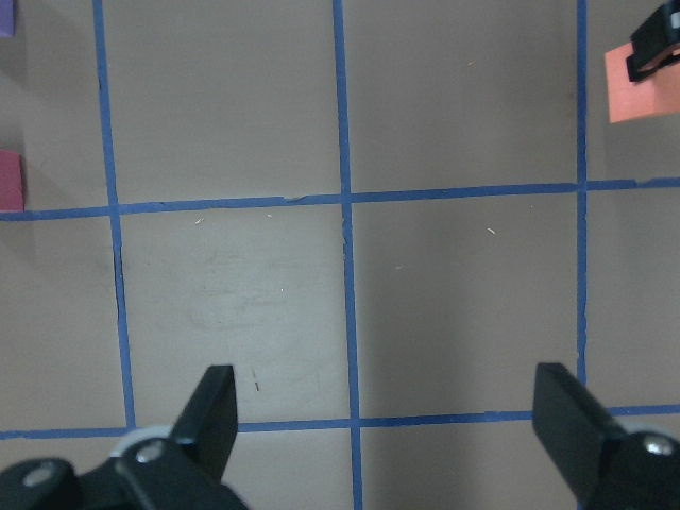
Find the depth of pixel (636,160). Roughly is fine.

~50 centimeters

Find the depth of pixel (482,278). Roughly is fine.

~51 centimeters

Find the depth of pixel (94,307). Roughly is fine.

~52 centimeters

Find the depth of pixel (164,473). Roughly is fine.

~9 centimeters

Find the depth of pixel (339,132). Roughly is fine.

~50 centimeters

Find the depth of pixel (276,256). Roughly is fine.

~51 centimeters

